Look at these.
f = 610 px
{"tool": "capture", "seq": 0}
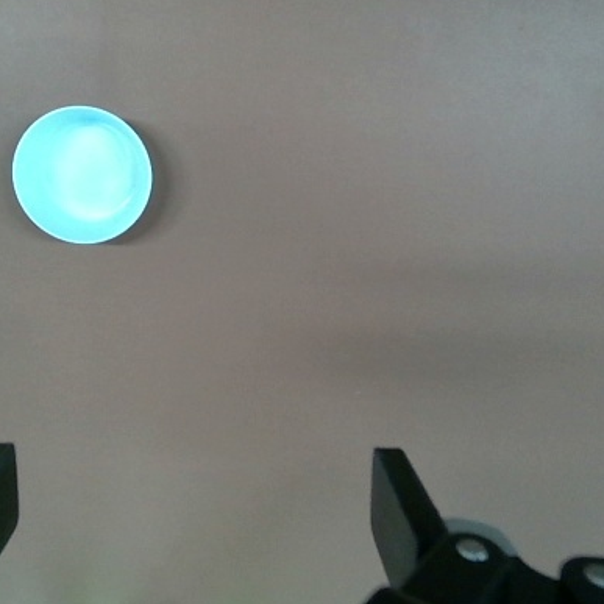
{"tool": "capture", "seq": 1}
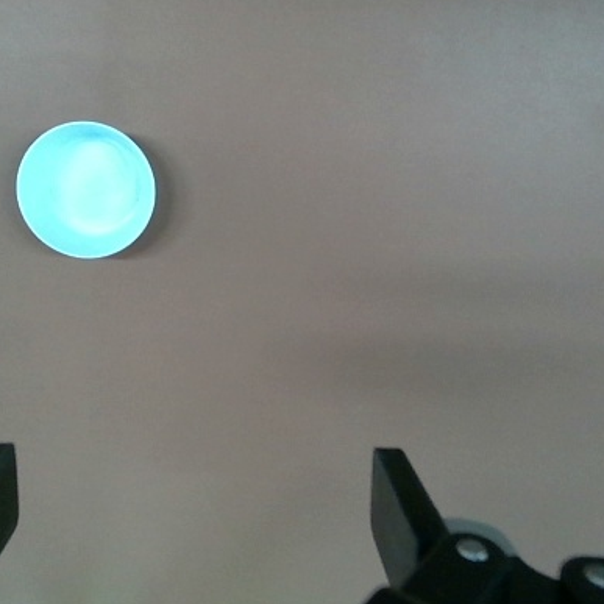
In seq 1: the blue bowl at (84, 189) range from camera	56.4 cm
